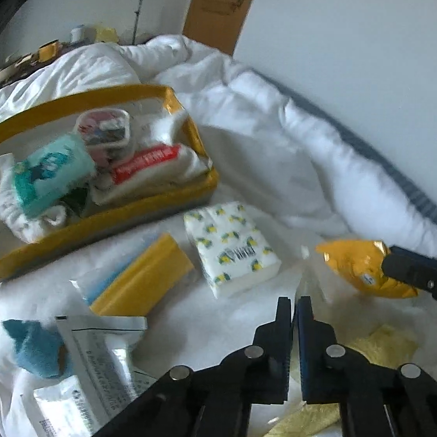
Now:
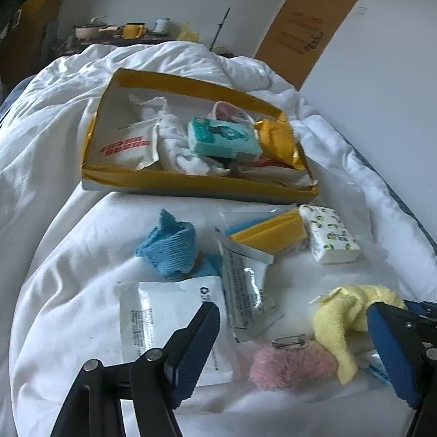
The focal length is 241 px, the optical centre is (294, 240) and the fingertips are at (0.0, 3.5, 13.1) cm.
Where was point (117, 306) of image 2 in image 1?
[30, 419]
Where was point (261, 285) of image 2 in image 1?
[133, 366]
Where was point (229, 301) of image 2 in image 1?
[97, 404]
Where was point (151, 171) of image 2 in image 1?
[1, 260]
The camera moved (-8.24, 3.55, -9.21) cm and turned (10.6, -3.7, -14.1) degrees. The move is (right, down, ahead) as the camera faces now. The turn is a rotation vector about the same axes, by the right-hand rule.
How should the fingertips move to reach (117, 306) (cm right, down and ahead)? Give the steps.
Match in image 1: (30, 419)
Lens distortion: too large to triangulate
Estimated depth ≈ 13.4 cm
Right of the camera ≈ -12.8 cm
Down from the camera ≈ 4.8 cm
From the fingertips = (right, down, depth) − fingertips = (-12.8, 4.8, 13.4) − (0.0, 3.5, 13.1) = (-12.8, 1.3, 0.3) cm
Between the fingers? no
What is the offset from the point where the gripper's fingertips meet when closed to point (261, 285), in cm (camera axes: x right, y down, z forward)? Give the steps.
Match in image 1: (133, 366)
Lens distortion: too large to triangulate
Estimated depth ≈ 18.4 cm
Right of the camera = (x − centre x) × depth / focal length = (261 − 294) × 18.4 / 241 = -2.5 cm
Down from the camera = (y − centre y) × depth / focal length = (285 − 240) × 18.4 / 241 = 3.4 cm
From the fingertips = (right, down, depth) − fingertips = (-2.5, 3.4, 18.4) − (0.0, 3.5, 13.1) = (-2.5, -0.1, 5.3) cm
Between the fingers? no
